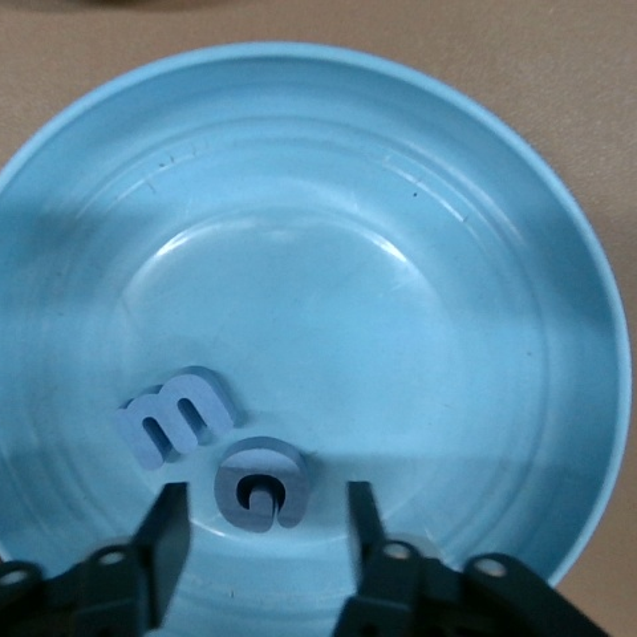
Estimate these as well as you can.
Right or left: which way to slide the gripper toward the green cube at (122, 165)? No green cube visible.
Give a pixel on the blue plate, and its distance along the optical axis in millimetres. (405, 267), 155mm
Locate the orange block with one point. Orange block not visible.
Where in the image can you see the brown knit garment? No brown knit garment in this image.
